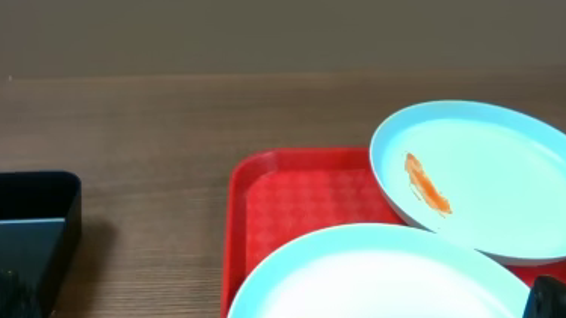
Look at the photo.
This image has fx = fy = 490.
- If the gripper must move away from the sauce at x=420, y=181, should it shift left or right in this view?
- Left
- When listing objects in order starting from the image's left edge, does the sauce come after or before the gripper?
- After
